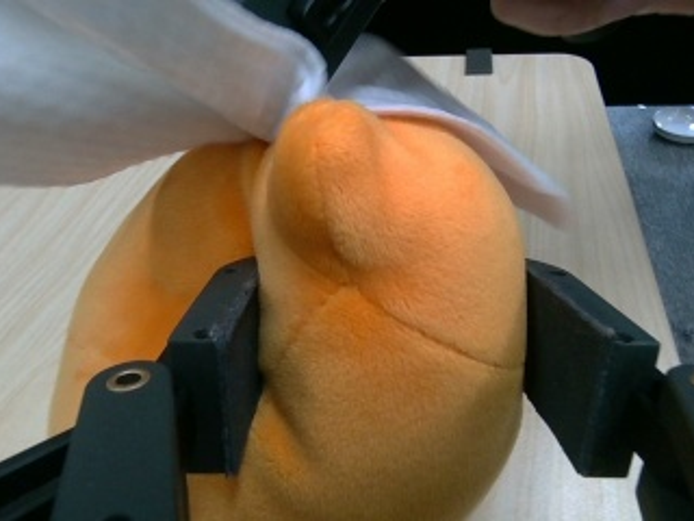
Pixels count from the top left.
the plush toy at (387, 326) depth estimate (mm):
75
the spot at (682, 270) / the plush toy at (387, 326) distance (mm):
1220
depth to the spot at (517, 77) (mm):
355
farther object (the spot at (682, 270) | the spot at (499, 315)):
spot at (682, 270)
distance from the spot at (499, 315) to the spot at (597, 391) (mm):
20
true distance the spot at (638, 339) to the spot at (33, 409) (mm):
215
